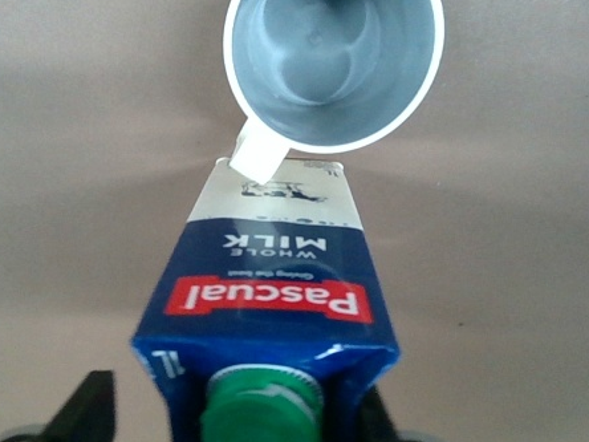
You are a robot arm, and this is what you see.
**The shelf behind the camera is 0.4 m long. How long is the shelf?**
The shelf is 0.4 m long.

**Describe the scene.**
A blue and white carton with a green cap points toward an empty white mug on a plain brownish surface. The carton's printing appears upside down, and dark parts of what looks like a gripper show at the bottom edge.

**Which is the far one, the milk @ <272, 292> or the cup @ <334, 33>? Answer in a sentence.**
That's the cup.

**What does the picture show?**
It shows a Pascual whole milk carton next to a white mug, seen from above on a plain surface.

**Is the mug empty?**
Yes, the mug looks empty.

